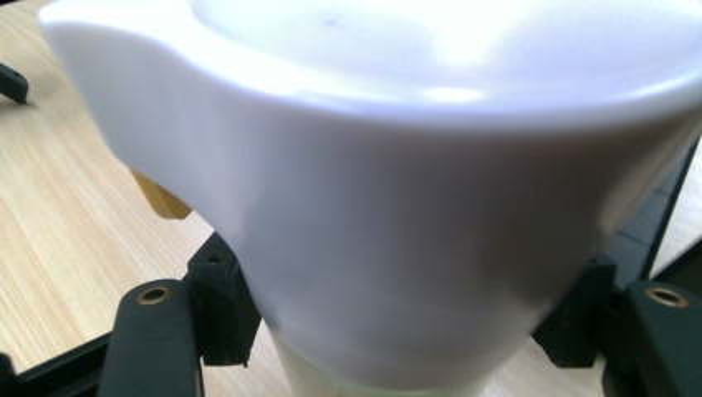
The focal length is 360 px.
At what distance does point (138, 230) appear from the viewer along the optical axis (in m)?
0.190

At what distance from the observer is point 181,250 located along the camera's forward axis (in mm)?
179

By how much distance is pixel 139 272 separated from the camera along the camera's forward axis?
174 millimetres
